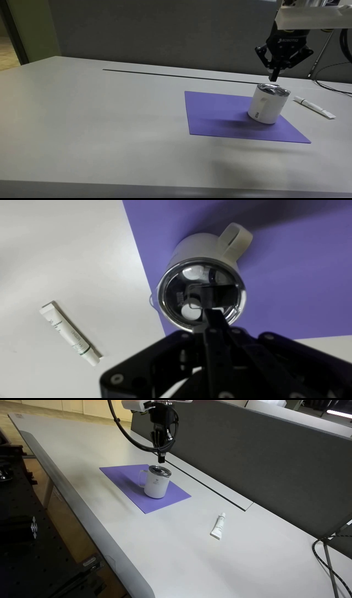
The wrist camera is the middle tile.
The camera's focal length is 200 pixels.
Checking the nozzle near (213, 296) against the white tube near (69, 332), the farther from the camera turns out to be the white tube.
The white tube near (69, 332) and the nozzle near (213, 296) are 29cm apart.
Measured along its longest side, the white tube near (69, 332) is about 14cm.
